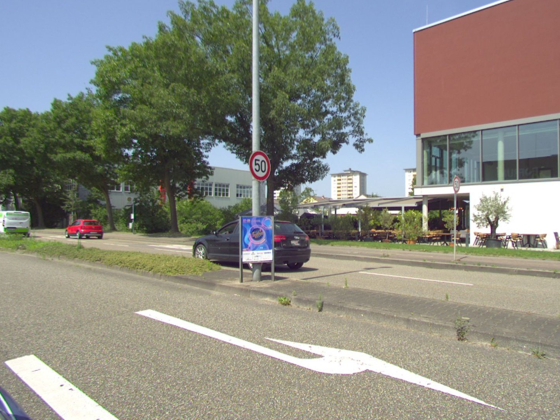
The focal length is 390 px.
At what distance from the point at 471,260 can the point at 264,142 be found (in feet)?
51.4

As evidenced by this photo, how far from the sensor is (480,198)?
897 inches

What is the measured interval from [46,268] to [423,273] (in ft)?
35.9

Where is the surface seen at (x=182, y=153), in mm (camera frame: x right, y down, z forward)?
(-7332, -4192, 30213)

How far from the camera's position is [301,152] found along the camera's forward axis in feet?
73.0

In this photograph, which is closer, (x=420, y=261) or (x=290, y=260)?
(x=290, y=260)

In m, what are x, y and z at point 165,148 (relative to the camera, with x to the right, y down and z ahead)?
(-7.89, -4.16, 27.75)

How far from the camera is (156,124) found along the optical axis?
2324 centimetres

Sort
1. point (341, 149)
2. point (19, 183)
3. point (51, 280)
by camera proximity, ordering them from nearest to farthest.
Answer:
point (51, 280), point (341, 149), point (19, 183)

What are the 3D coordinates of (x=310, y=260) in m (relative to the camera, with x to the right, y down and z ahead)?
(0.75, 1.19, 9.29)

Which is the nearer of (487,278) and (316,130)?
(487,278)

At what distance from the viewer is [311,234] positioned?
9.59 meters

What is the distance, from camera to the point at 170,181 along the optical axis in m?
33.3

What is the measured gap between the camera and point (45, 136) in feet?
120

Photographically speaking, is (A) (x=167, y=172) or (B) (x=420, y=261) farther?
(A) (x=167, y=172)

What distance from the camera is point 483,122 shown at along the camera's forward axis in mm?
22700

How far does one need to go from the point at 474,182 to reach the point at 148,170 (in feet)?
81.4

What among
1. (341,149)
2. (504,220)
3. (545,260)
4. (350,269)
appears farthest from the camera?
(341,149)

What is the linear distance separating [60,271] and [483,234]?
70.6 feet

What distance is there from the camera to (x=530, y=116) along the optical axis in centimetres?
2087

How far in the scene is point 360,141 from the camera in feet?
75.0

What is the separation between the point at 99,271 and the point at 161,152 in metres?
19.2

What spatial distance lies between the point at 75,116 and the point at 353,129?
28.7 meters
